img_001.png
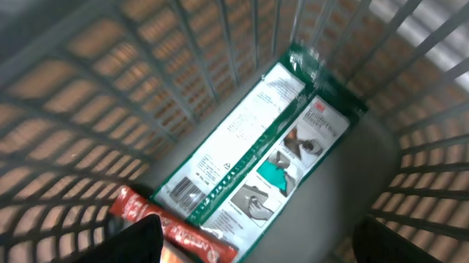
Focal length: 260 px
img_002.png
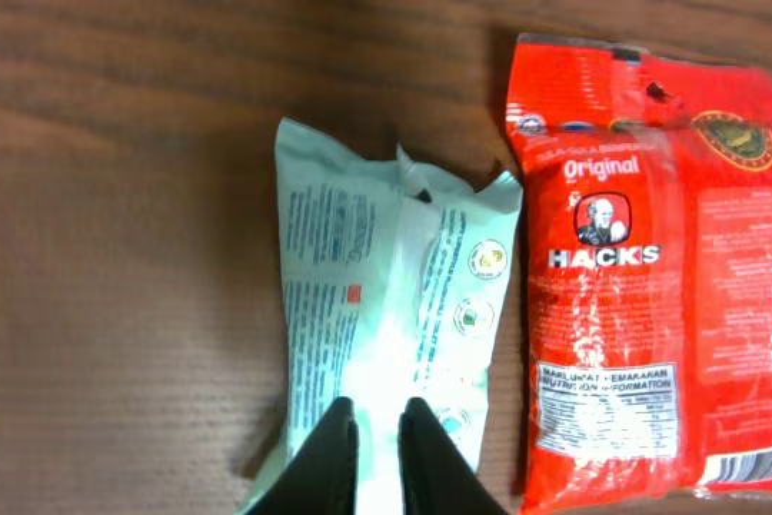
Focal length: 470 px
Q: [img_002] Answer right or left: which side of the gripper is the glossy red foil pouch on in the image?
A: right
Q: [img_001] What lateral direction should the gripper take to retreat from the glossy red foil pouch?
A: right
